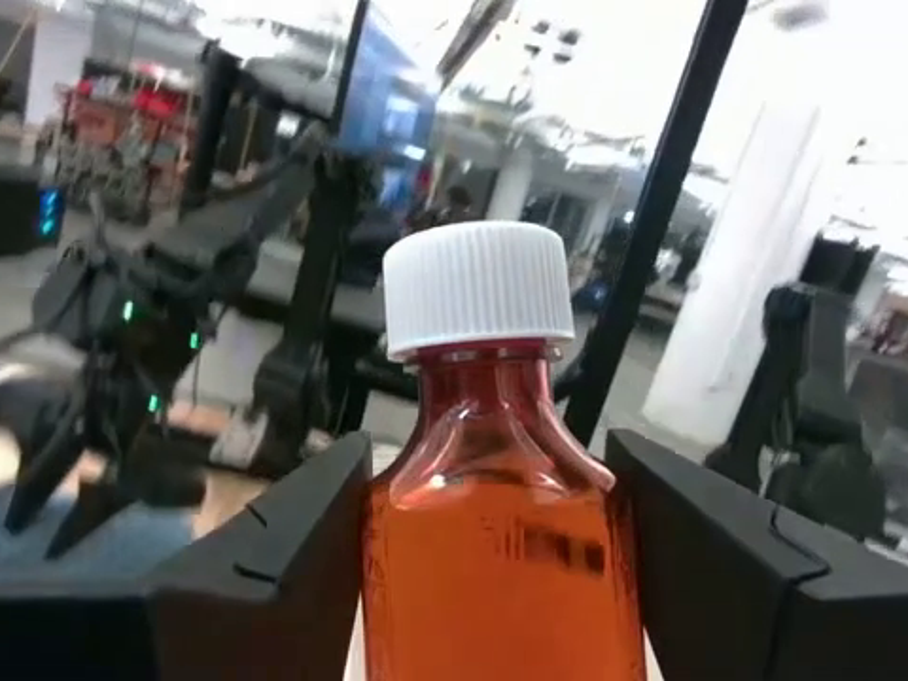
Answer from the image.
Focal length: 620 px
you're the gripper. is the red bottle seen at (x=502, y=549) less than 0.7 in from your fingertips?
No.
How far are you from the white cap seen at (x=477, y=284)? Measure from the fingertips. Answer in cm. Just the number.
4
